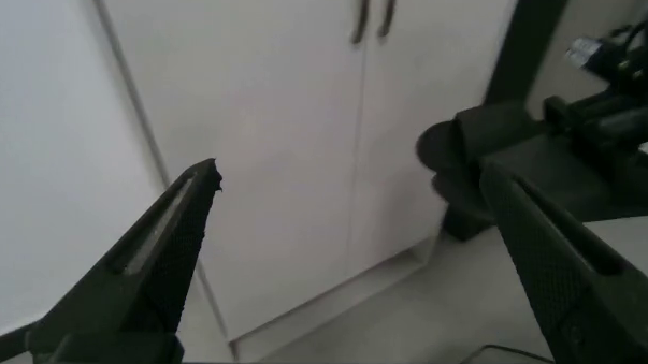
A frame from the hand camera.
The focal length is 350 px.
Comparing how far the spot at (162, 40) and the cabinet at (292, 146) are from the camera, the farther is the cabinet at (292, 146).
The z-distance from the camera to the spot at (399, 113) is 52.2 centimetres.
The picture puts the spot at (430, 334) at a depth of 82.5 centimetres.
